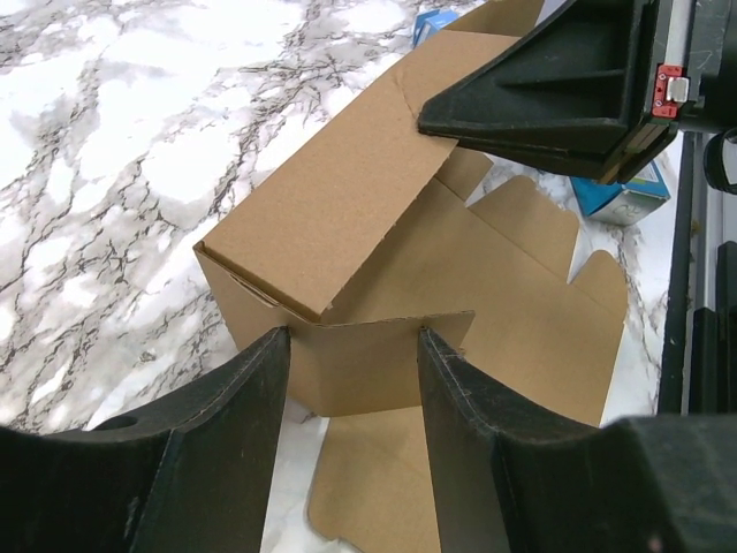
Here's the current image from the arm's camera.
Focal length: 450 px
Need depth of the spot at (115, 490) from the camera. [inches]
2.1
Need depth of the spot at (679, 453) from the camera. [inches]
1.3
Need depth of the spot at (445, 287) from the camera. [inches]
11.0
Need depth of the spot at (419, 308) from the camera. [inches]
10.5
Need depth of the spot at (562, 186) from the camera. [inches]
14.7
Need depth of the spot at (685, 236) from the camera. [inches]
15.8
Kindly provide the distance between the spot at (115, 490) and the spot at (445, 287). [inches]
9.5
